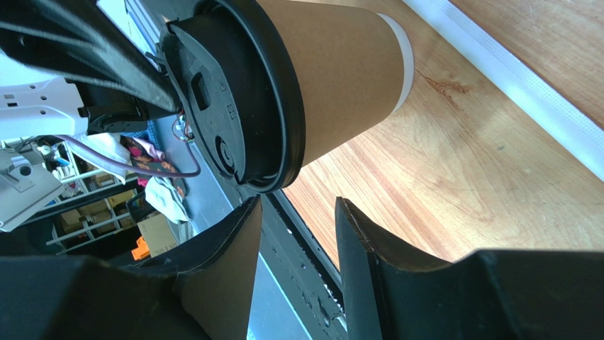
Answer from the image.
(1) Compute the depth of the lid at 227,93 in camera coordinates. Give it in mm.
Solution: Somewhere near 105 millimetres.
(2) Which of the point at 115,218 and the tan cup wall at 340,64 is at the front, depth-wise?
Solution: Going with the tan cup wall at 340,64.
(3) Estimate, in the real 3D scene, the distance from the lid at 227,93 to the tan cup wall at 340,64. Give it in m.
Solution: approx 0.047 metres
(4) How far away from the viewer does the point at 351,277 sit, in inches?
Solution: The camera is 3.9 inches from the point at 351,277.
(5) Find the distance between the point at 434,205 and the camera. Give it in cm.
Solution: I'd estimate 18.0 centimetres.
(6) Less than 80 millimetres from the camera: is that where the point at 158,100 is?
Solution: no
